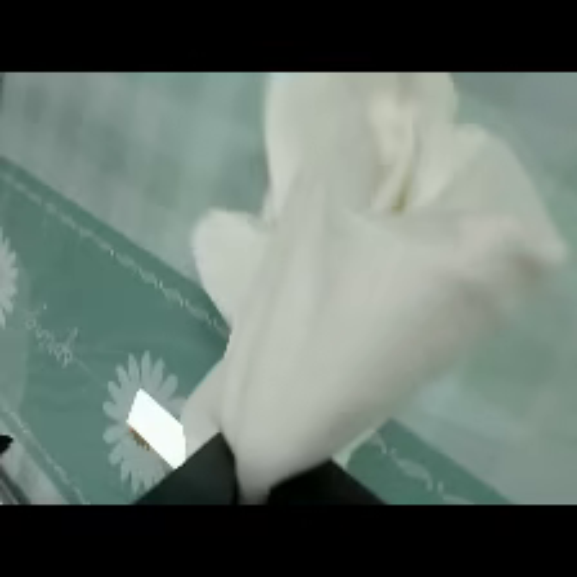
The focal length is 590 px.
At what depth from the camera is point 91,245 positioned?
577 mm

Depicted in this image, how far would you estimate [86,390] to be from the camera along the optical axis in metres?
0.591

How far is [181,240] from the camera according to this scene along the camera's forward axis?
489mm

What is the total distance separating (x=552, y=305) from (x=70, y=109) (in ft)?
1.614

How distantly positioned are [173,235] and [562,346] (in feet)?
1.010

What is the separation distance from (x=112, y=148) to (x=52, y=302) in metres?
0.183

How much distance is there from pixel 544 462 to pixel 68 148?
0.507m

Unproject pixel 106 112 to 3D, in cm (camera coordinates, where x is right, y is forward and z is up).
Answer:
(-13.4, 55.4, 19.6)

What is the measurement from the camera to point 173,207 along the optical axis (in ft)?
1.614

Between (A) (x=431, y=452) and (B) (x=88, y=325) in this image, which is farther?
(B) (x=88, y=325)

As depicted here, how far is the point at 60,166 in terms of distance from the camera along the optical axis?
0.608 m

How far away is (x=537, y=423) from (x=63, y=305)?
467 mm

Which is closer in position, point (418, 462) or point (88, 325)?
point (418, 462)

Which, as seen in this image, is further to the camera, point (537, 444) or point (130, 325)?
point (130, 325)

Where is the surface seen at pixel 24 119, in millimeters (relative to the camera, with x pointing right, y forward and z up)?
(-252, 659, 224)

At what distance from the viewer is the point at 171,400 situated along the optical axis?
507mm

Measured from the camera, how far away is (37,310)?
0.652 metres

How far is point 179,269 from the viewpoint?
0.493 m

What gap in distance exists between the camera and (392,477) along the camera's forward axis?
0.367m

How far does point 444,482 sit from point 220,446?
221 millimetres

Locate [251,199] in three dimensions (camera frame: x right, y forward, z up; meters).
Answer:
(0.000, 0.434, 0.089)
